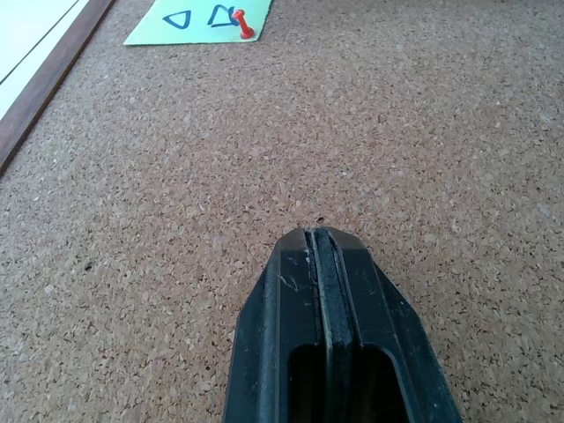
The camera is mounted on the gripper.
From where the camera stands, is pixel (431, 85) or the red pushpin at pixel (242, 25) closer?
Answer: pixel (431, 85)
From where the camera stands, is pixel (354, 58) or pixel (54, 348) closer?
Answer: pixel (54, 348)
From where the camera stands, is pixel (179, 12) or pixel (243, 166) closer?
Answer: pixel (243, 166)
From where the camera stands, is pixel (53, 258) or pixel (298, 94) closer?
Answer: pixel (53, 258)
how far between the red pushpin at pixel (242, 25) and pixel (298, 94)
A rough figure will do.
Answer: 0.06 m
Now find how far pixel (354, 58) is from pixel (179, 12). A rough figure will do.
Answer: 0.12 m
